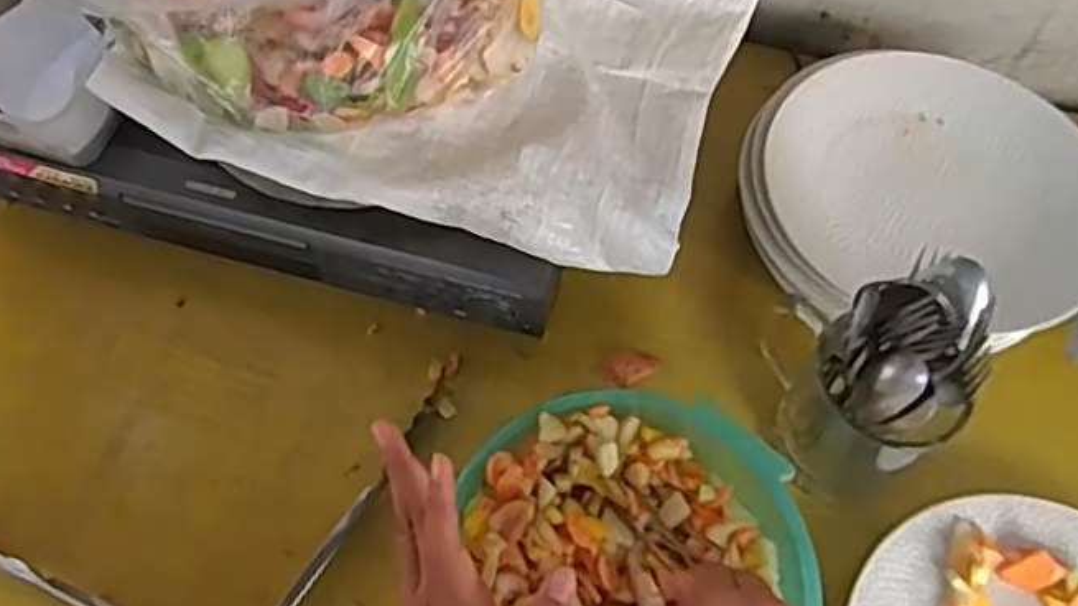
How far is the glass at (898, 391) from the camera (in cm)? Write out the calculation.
Endpoints: (777, 434), (994, 298)
True size ≈ 13.6 cm
Apparent size = sqrt((994 - 777)^2 + (434 - 298)^2) = 256 px
Focal length ≈ 960 px
Distance = focal length * true size / apparent size = 960 * 13.6 / 256 = 51.0 cm
